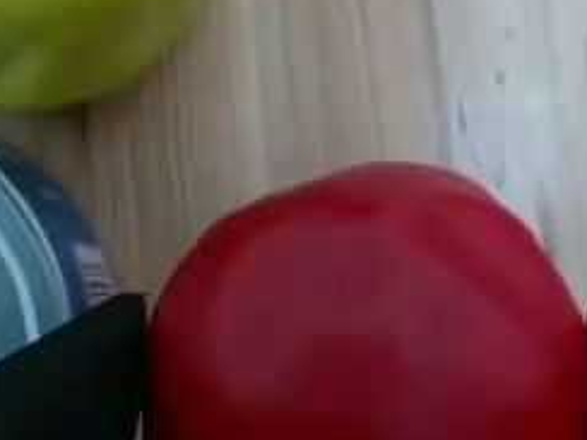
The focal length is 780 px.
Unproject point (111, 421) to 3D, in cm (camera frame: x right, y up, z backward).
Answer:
(-2.1, -2.3, -9.1)

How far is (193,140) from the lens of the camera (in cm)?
14.6

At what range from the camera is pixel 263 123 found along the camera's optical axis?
0.15m

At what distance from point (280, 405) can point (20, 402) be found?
2.8 cm

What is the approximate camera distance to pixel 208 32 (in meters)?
0.15

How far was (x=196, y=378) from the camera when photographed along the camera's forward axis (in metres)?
0.09

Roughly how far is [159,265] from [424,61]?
0.204 feet

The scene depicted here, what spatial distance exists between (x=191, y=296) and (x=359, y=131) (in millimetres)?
63

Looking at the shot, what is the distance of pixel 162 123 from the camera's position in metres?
0.15

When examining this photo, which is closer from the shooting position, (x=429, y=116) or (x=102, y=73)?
(x=102, y=73)

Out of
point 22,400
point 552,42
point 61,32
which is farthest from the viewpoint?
point 552,42

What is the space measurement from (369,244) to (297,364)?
0.051 feet

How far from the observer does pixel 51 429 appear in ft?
0.25

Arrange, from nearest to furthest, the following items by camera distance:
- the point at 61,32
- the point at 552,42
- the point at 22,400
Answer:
1. the point at 22,400
2. the point at 61,32
3. the point at 552,42

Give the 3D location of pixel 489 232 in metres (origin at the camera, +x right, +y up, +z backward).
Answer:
(0.023, -0.001, -0.093)

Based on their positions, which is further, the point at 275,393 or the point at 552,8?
the point at 552,8

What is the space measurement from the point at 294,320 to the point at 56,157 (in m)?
0.08

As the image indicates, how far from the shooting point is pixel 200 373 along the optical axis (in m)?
0.09

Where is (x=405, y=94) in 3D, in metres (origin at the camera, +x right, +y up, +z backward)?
(0.021, 0.023, -0.145)

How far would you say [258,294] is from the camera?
89 millimetres

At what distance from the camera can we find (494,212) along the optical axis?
0.318ft
